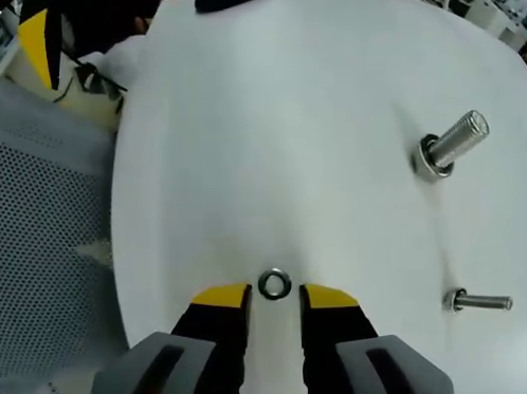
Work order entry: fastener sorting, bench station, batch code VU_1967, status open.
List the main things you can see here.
Two bolts, a metal ring, gripper fingers, a white table
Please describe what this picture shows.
A gripper with yellow-tipped fingers is positioned around a small metal ring on a white table, with two metal bolts off to the right.
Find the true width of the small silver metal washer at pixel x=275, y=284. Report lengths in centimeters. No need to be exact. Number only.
2
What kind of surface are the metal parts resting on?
They are resting on a smooth white tabletop with a curved edge.
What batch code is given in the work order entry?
VU_1967
